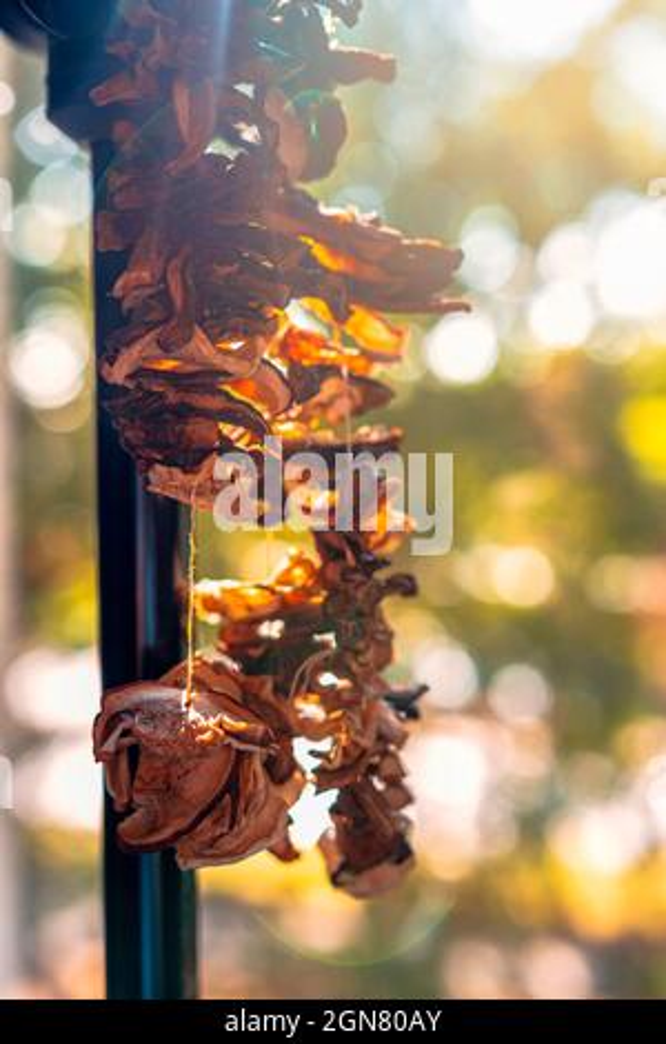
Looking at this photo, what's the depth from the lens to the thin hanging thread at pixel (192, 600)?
53.4 cm

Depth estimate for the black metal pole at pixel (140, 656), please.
56.8 cm

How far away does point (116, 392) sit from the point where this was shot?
52.8 cm

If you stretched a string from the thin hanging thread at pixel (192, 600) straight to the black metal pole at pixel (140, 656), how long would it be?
4.3 cm

